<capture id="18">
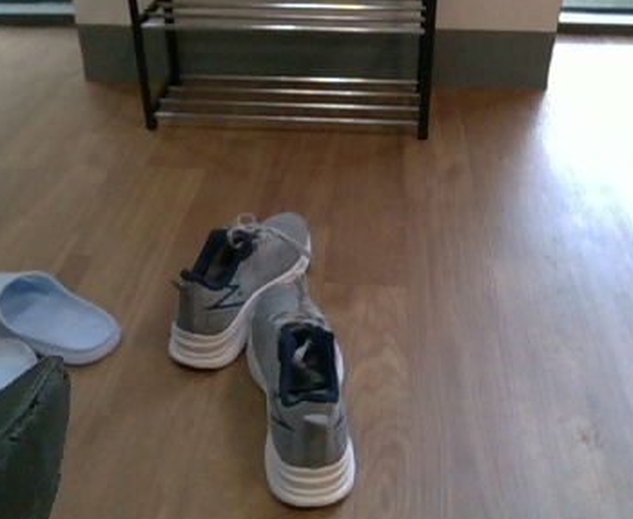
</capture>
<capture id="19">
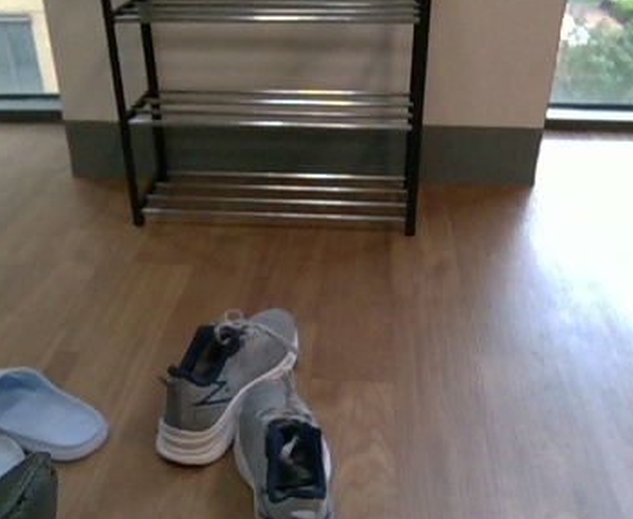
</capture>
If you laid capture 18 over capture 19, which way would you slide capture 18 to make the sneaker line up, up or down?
down
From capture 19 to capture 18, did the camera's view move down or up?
down
